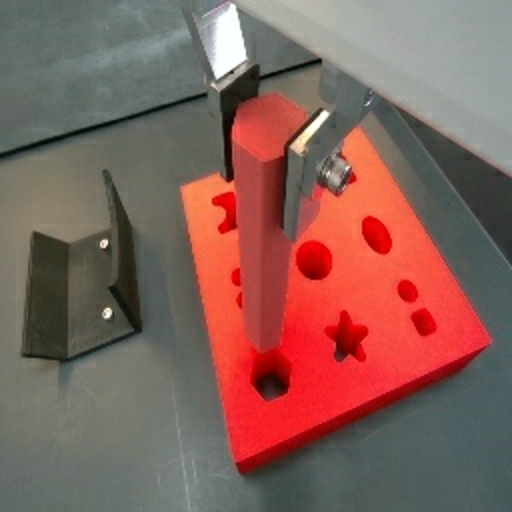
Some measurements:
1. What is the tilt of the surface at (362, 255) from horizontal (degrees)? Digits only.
0
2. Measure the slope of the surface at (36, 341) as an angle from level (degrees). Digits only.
52
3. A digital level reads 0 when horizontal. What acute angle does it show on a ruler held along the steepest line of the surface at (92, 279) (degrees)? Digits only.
1
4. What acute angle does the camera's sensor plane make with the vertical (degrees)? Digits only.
55
